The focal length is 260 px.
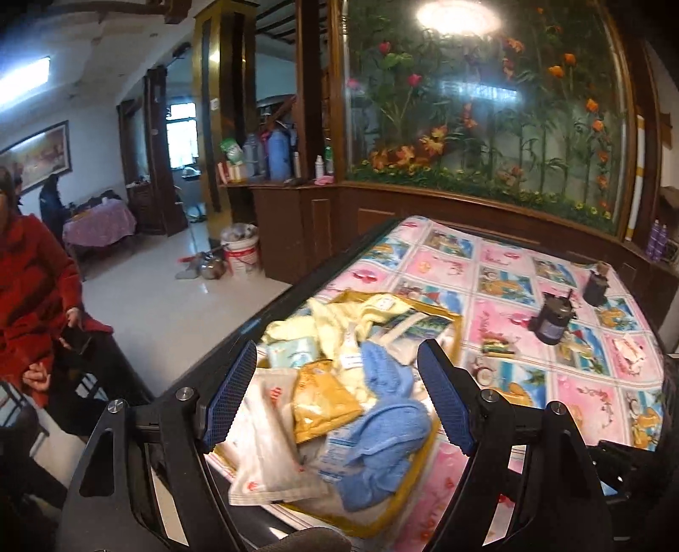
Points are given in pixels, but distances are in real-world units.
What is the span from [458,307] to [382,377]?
0.246m

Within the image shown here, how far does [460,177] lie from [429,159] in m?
0.198

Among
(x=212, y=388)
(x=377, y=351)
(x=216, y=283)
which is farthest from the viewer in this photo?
(x=216, y=283)

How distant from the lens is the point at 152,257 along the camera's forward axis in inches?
98.36

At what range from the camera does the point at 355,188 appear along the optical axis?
59.15 inches

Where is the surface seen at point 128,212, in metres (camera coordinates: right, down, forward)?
(-2.679, -0.838, 2.510)

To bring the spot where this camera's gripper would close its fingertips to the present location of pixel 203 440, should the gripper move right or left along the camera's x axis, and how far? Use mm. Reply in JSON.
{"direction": "left", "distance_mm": 37}

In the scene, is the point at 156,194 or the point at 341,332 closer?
the point at 341,332

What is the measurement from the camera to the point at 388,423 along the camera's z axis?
0.174 m

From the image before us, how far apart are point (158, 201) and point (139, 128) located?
164.9 centimetres

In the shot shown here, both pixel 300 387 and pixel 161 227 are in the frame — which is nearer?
pixel 300 387

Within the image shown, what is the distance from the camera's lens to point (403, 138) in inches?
50.74

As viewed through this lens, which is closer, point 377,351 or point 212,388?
point 212,388

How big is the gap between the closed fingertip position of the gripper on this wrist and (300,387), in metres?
0.112

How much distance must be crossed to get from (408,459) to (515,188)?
1446 millimetres

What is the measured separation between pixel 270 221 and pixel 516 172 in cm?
157.8

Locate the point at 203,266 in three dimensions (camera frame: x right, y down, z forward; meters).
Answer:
(-1.133, -0.099, 2.033)

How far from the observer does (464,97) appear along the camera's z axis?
100.3cm

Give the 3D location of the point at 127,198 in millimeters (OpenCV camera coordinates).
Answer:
(-3569, -1354, 3280)

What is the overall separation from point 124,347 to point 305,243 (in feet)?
4.829

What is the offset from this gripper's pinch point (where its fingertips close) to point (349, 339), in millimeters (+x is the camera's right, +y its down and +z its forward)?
(16, 36, 166)

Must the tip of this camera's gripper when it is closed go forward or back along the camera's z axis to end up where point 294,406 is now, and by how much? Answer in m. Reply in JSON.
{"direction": "forward", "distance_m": 0.075}

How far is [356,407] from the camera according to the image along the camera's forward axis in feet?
0.689

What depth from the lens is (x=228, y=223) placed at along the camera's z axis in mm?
2076

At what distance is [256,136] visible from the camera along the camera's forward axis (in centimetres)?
161.7

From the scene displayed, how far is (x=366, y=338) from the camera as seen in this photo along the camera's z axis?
31.9 centimetres

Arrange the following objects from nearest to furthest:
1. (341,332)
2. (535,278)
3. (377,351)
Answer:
(377,351) → (341,332) → (535,278)
